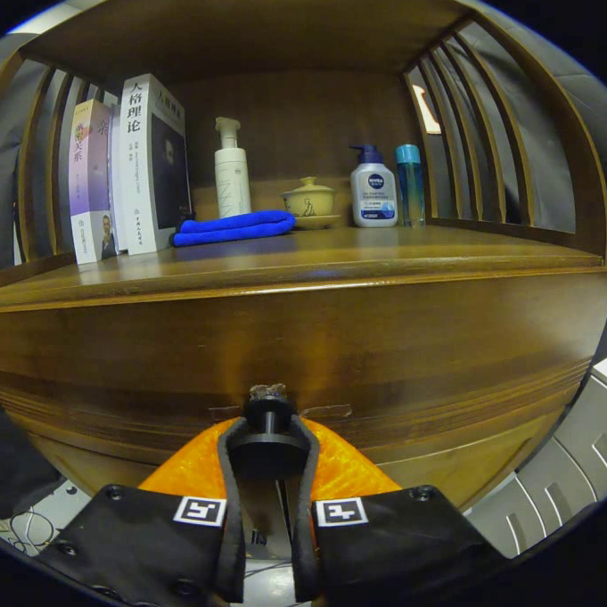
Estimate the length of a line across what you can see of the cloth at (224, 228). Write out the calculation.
Physical size ≈ 13.3 cm
Endpoints: (174, 234), (294, 220)
Size in the image = √((294 - 174)² + (234 - 220)²) = 121 px
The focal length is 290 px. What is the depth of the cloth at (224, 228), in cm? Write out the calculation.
Depth = focal length · physical size / size in the image = 290 · 13.3 / 121 = 31.9 cm
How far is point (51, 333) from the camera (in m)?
0.139
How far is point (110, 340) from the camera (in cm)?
13.7
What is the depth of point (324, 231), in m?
0.338
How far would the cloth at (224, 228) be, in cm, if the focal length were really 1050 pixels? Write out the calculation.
Depth = focal length · physical size / size in the image = 1050 · 13.3 / 121 = 115.4 cm
